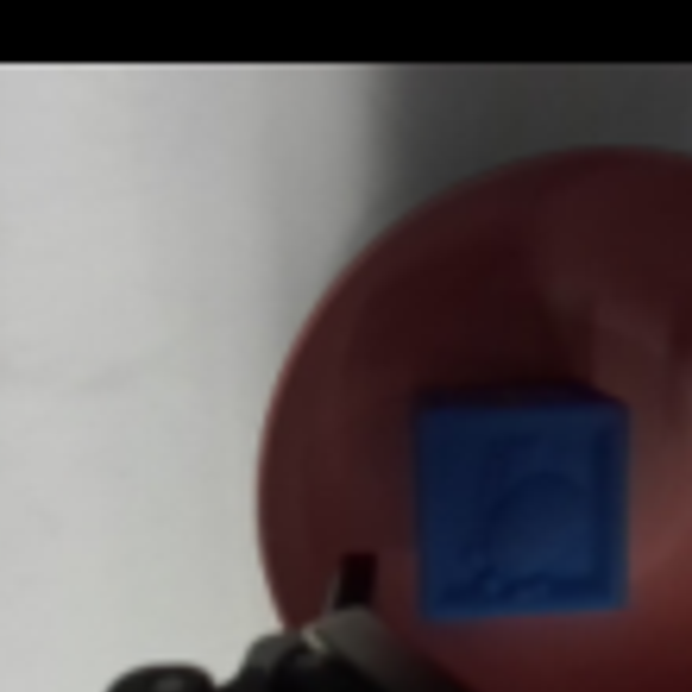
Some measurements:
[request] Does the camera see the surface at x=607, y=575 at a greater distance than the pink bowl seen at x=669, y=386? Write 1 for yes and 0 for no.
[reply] 0
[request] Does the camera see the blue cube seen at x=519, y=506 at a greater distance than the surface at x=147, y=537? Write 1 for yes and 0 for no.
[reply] 0
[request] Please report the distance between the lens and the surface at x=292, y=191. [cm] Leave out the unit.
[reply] 25.1
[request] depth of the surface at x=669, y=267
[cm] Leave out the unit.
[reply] 23.1
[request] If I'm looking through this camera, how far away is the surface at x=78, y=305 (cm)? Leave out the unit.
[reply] 25.8
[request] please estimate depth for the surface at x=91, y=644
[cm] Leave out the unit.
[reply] 26.0
